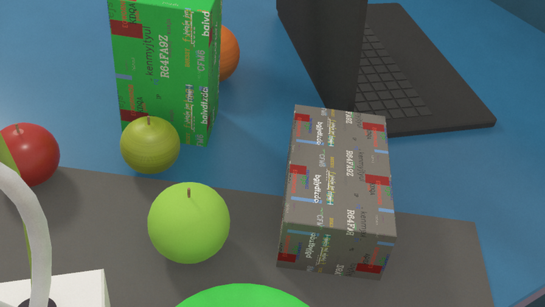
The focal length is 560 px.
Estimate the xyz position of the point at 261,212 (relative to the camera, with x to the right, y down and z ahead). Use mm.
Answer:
(-11, 59, 562)

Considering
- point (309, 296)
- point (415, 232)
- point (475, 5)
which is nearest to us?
point (309, 296)

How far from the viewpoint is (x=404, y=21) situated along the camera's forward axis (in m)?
0.866

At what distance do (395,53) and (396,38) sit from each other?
44mm

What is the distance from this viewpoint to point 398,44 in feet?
2.671

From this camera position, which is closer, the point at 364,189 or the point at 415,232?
the point at 364,189

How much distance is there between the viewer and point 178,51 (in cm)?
54.7

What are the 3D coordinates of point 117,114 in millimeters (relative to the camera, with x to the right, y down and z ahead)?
(-183, -46, 655)

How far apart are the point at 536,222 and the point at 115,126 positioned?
1.563ft

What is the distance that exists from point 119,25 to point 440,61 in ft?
1.518

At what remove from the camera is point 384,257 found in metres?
0.490

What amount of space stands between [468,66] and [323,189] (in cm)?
42.2

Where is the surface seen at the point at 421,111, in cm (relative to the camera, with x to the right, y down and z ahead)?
(18.7, -5.3, 69.7)

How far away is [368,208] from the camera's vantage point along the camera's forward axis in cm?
49.0

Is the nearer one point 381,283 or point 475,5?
point 381,283

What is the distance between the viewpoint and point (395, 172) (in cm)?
62.9

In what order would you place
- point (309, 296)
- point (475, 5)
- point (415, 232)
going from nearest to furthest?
point (309, 296), point (415, 232), point (475, 5)

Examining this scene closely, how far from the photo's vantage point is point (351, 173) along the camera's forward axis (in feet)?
1.707

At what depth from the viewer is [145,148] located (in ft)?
1.794

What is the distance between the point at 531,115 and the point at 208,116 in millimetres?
432

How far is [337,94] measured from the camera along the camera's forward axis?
0.644m

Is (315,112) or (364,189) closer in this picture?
(364,189)

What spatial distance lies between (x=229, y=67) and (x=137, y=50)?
156 millimetres
